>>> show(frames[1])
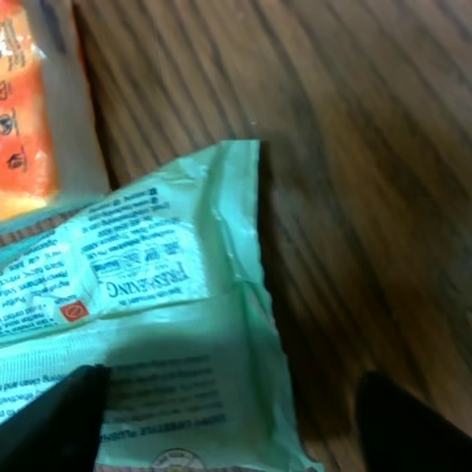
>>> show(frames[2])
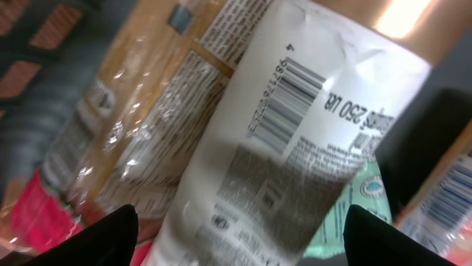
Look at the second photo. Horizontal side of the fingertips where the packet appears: right
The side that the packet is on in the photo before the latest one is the left.
